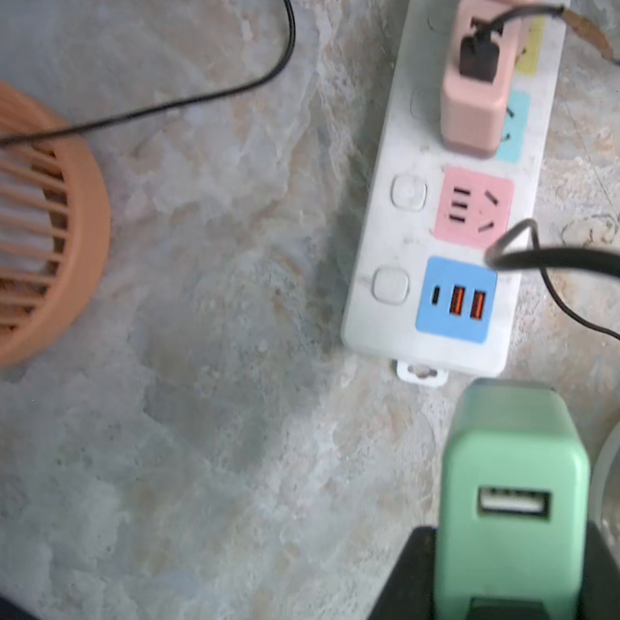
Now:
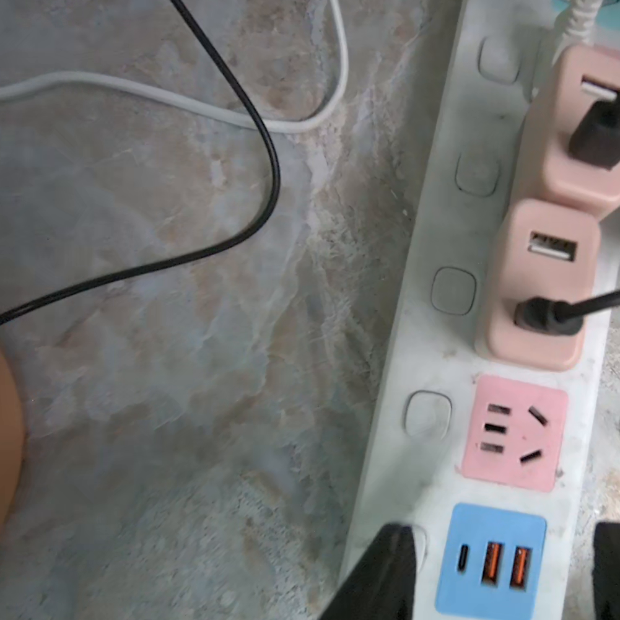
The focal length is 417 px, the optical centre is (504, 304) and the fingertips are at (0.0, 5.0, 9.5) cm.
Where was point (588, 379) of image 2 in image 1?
[529, 173]
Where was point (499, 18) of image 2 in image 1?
out of view
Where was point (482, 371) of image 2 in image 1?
[449, 163]
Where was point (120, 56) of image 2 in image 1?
out of view
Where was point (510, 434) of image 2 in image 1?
[470, 209]
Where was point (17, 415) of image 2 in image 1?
[106, 204]
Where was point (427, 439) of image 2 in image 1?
[408, 209]
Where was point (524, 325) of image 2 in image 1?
[466, 74]
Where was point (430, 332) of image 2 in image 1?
[409, 131]
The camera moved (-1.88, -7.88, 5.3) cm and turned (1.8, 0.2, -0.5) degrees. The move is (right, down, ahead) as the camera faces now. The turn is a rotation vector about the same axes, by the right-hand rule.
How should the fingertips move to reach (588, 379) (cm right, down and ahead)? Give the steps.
Same point in image 1: (529, 173)
Lens distortion: small, but non-square pixels can throw off triangulation
Depth ≈ 15.1 cm
Right of the camera ≈ 3.0 cm
Down from the camera ≈ 2.5 cm
Offset = (right, down, depth) − fingertips = (3.0, 2.5, 15.1) − (0.0, 5.0, 9.5) = (3.0, -2.5, 5.6) cm
If I closed now, would that point be between the fingertips? no
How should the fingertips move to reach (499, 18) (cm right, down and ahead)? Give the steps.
Same point in image 1: out of view, so can't triangulate
Depth ≈ 15.6 cm
Right of the camera ≈ -0.2 cm
Down from the camera ≈ -10.1 cm
Offset = (right, down, depth) − fingertips = (-0.2, -10.1, 15.6) − (0.0, 5.0, 9.5) = (-0.2, -15.1, 6.1) cm
If I closed now, would that point be between the fingertips? no
